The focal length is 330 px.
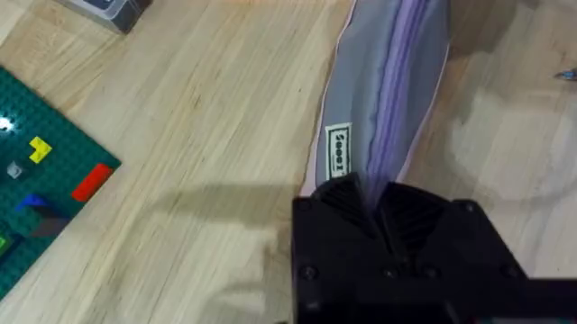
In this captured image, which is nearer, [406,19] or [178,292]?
[406,19]

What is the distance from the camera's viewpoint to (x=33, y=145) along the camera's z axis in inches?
10.23

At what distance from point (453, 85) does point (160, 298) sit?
0.984 feet

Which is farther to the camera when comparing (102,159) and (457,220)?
(102,159)

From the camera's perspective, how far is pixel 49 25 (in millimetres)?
288

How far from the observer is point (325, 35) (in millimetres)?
294

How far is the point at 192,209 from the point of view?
261 millimetres

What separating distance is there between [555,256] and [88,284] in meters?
0.366

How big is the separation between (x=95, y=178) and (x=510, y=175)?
1.100 ft

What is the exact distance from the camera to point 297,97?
0.282 m

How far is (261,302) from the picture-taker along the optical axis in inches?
9.84

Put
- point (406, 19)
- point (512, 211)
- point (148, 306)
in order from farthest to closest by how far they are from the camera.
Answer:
point (512, 211) > point (148, 306) > point (406, 19)

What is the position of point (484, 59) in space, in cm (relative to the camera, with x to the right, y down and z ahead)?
(17.8, -9.5, 29.4)

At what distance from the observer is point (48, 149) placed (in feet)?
0.853

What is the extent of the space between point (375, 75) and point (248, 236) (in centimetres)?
15.2

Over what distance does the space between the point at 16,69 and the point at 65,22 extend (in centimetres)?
5.7

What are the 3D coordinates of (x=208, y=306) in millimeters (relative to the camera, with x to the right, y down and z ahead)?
(-58, 106, 248)

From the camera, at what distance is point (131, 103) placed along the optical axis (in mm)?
277

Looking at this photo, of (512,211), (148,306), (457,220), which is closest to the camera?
(457,220)

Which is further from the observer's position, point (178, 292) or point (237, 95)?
point (237, 95)

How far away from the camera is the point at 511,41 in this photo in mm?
298

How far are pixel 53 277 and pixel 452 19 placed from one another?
1.307 ft

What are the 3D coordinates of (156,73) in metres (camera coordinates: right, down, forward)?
(-0.111, -0.080, 0.282)
